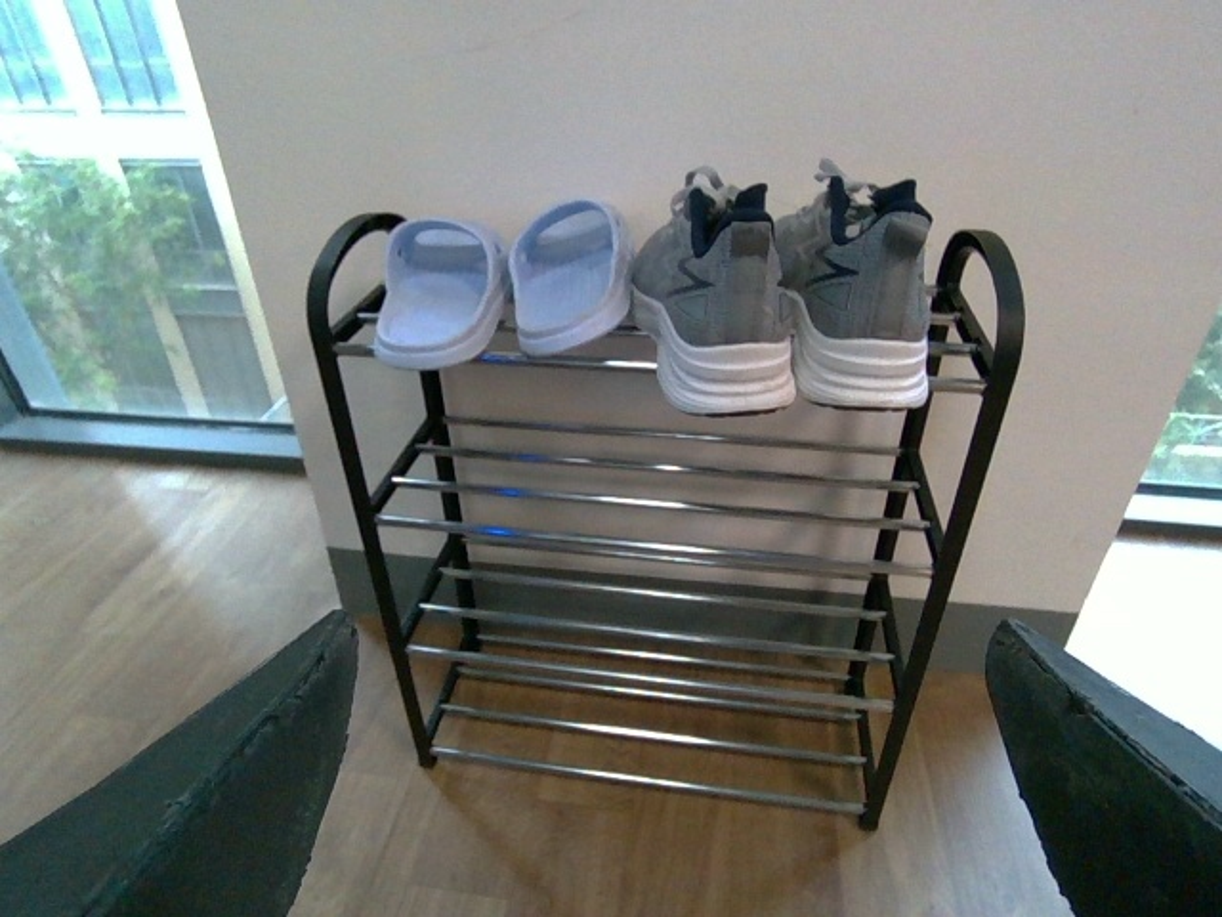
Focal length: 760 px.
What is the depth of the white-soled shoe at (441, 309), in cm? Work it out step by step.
Real span ≈ 11.4 cm
Edge pixels: (433, 368), (454, 222)
Span in the image = √((454 - 433)² + (368 - 222)²) = 148 px
Depth = focal length · real span / span in the image = 760 · 11.4 / 148 = 58.5 cm
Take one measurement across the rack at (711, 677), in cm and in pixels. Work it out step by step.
Real span ≈ 49.4 cm
Edge pixels: (355, 513), (968, 531)
Span in the image = √((968 - 355)² + (531 - 513)²) = 613 px
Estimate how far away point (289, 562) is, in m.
1.179
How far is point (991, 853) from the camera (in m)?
0.782
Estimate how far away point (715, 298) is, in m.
0.488
